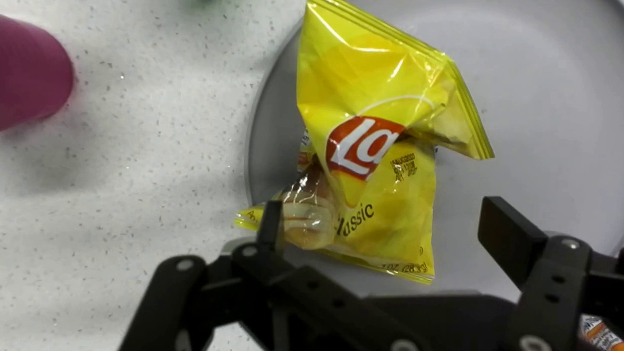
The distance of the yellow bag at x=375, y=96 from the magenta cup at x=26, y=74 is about 18 cm.
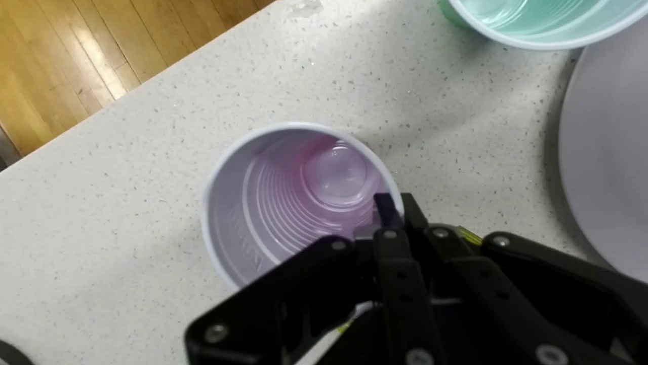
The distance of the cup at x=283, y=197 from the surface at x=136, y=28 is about 123 cm.
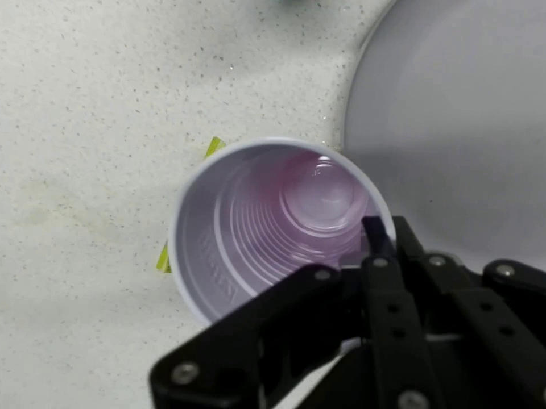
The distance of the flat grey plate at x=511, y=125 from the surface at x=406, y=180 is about 8 cm.
